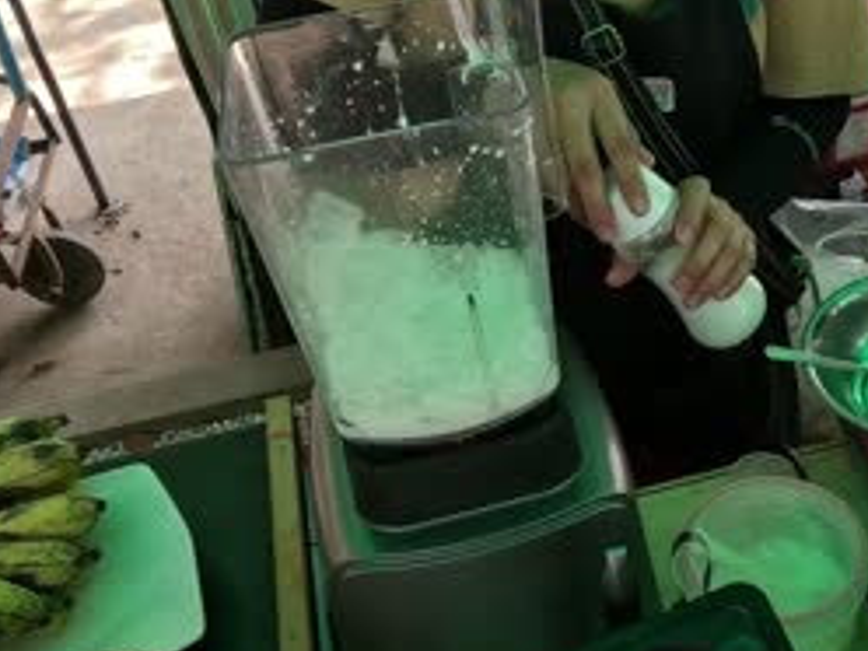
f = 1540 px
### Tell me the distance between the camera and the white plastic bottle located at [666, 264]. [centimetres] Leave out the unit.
92

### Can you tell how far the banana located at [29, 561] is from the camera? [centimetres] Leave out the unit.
87

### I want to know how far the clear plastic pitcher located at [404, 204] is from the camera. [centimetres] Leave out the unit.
80

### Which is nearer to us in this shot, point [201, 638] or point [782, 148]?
point [201, 638]

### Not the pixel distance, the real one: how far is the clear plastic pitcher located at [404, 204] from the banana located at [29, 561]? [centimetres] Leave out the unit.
30

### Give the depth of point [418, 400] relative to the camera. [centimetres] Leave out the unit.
81

